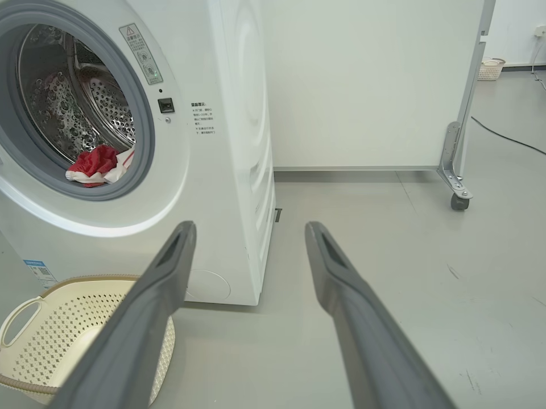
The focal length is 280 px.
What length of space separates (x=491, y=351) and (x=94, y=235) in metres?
0.775

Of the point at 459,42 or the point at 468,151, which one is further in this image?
the point at 468,151

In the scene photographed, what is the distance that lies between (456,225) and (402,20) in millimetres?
591

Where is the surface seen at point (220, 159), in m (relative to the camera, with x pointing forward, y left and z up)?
(0.431, 0.081, 0.069)

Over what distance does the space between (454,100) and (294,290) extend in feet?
2.527

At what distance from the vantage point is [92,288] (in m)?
0.554

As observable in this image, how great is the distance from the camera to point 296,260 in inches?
29.37

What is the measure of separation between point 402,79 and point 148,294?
1.022 m

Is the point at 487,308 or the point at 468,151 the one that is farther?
the point at 468,151

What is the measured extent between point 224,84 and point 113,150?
0.390m

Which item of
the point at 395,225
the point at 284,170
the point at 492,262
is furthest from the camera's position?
the point at 284,170

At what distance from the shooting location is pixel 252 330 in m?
0.565

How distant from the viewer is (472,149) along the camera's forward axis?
1.254m

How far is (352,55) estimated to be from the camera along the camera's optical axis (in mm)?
893

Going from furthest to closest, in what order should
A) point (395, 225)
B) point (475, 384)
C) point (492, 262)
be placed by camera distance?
point (395, 225) → point (492, 262) → point (475, 384)

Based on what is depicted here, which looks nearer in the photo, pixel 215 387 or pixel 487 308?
pixel 215 387

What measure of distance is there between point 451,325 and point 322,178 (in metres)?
0.714

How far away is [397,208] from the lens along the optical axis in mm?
916

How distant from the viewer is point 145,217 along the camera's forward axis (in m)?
0.519

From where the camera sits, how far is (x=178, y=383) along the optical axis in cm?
47.0

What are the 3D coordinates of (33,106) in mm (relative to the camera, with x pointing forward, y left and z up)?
(526, 493, 206)

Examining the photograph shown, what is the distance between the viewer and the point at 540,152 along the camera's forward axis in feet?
3.839

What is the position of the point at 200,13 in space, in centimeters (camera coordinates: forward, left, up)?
(35.2, 9.1, 23.8)
